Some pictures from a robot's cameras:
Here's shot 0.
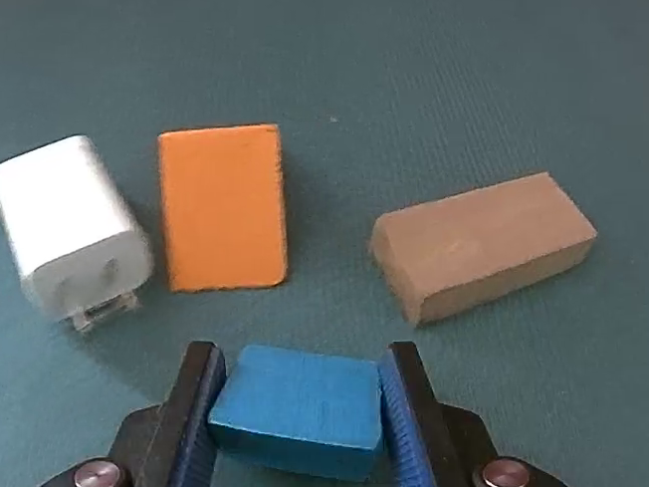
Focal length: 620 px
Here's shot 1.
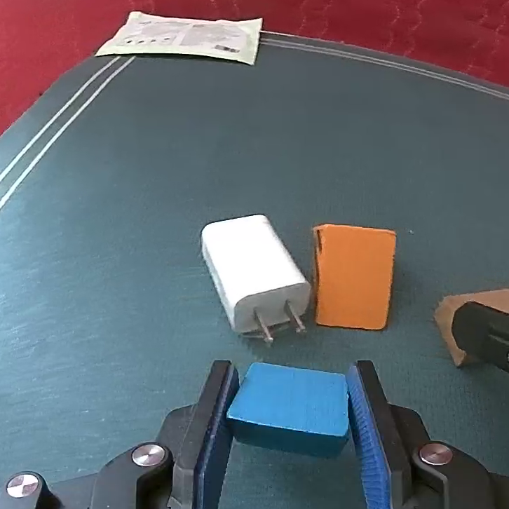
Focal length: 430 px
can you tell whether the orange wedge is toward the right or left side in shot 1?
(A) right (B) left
(A) right
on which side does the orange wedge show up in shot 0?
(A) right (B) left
(B) left
